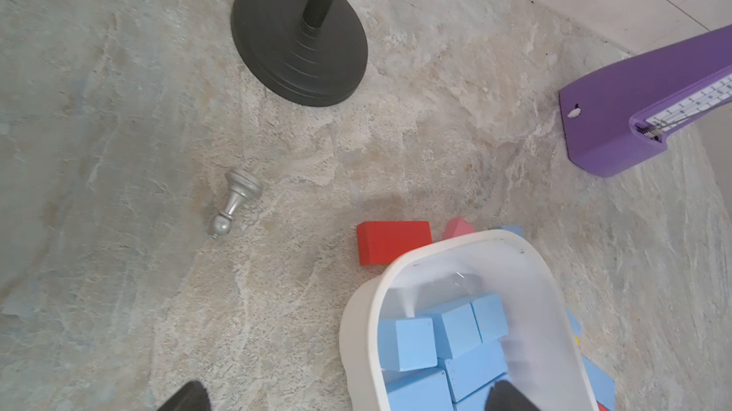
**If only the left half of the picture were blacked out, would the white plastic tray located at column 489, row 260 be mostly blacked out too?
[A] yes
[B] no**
B

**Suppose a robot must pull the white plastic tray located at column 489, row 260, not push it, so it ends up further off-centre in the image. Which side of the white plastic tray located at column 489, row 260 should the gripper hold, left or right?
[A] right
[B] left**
A

